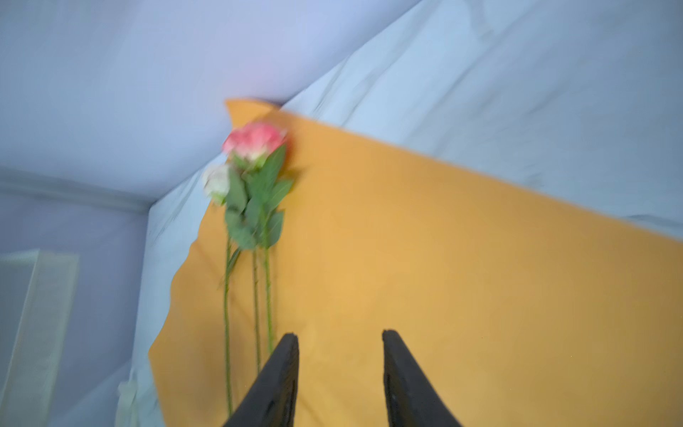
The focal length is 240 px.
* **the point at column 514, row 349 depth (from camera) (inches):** 6.7
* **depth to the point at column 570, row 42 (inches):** 7.2
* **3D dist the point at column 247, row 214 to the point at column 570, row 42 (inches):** 14.6
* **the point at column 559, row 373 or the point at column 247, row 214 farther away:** point at column 247, row 214
